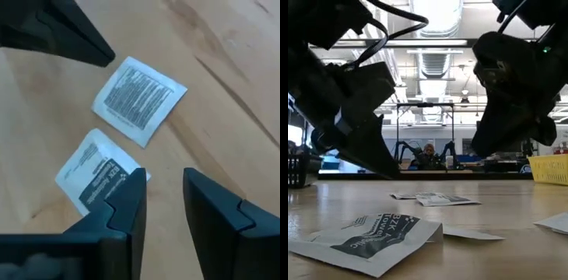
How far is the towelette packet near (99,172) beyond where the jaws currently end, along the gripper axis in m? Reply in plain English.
The forward offset of the towelette packet near (99,172) from the gripper's fingertips along the gripper's pointing direction is 0.061 metres.

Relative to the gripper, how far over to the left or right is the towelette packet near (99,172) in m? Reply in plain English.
The side-to-side move that centers the gripper on the towelette packet near (99,172) is 0.043 metres left.

